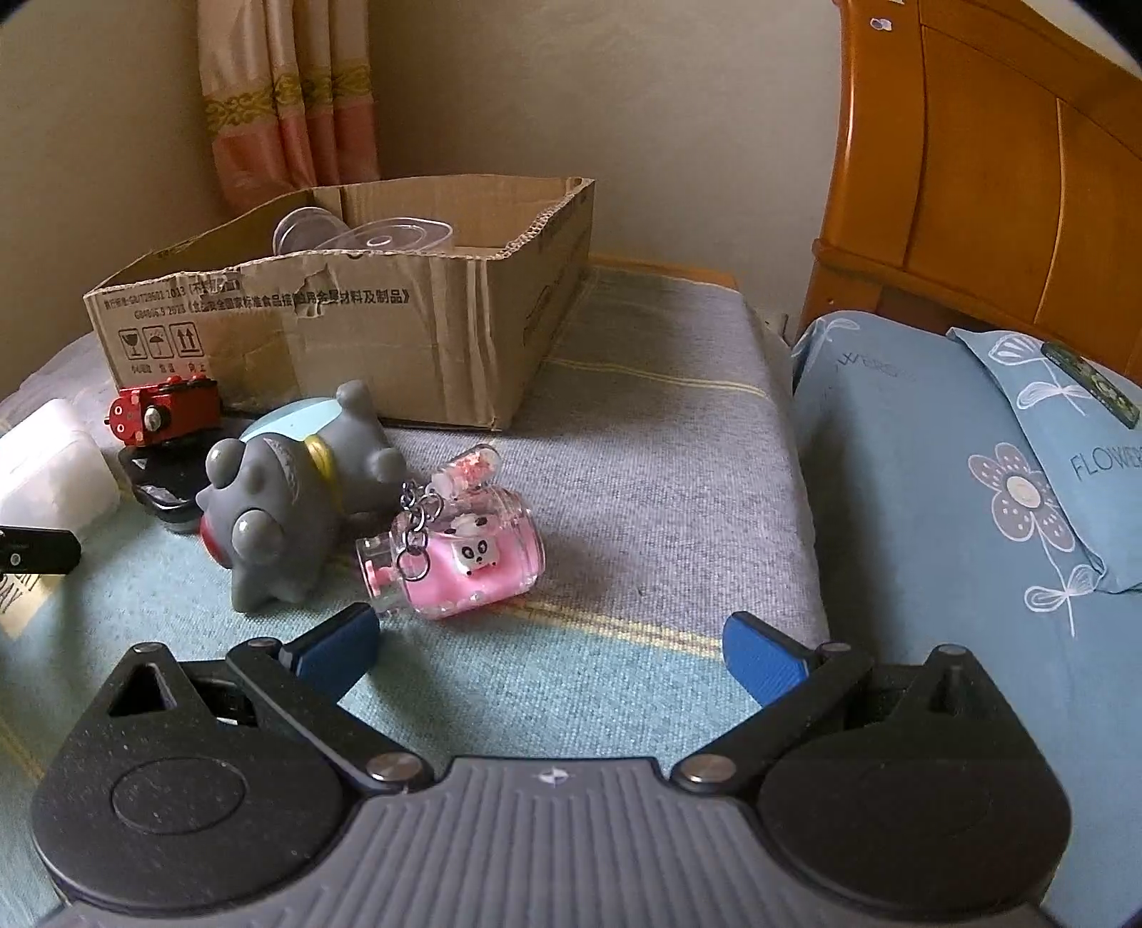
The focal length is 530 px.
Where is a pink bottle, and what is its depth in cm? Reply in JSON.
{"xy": [465, 546], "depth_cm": 14.2}
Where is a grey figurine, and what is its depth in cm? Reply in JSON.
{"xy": [275, 500], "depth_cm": 14.0}
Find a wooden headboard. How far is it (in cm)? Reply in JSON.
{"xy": [941, 195], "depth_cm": 48.2}
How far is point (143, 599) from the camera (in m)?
0.150
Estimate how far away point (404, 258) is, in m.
0.171
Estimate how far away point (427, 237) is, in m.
0.261
